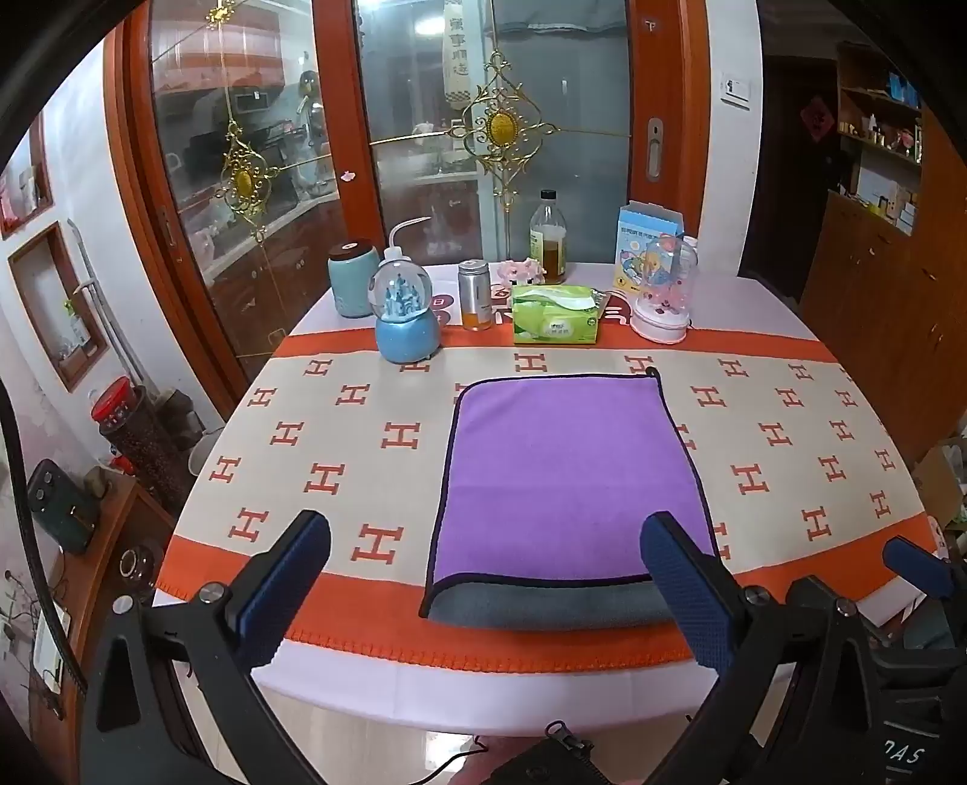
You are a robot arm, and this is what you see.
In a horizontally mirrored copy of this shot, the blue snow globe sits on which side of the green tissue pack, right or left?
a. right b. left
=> a
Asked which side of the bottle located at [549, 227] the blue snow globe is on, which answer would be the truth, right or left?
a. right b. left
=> b
